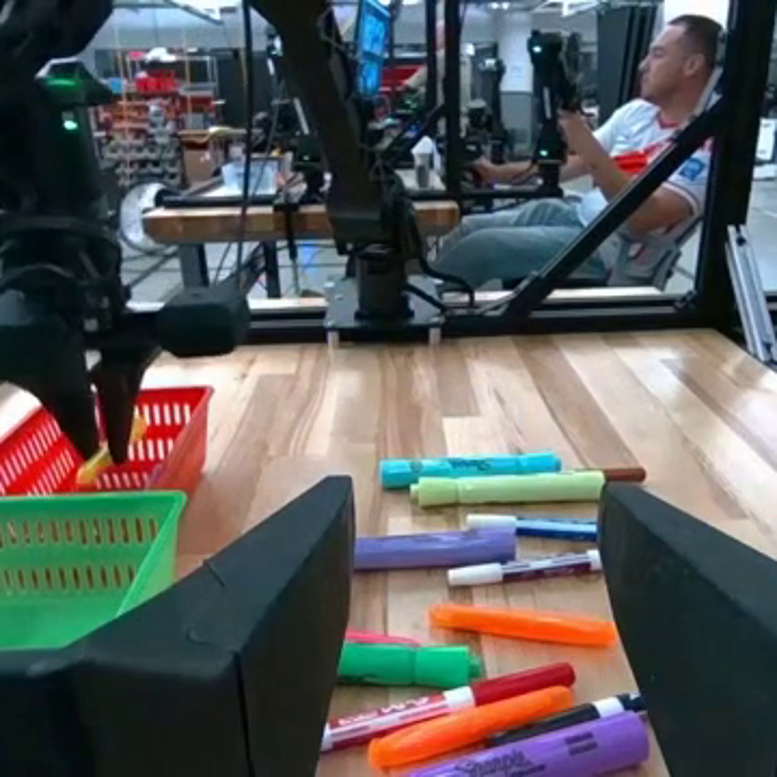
down or up in the image to keep the gripper away from the marker @ [363, 726]?
Up.
Would the marker @ [363, 726] be described as being to the right of the gripper? Yes or no?
No.
Would the gripper fingertips undershoot the marker @ [363, 726] given a forward move of 90 millimeters? Yes or no?
Yes.
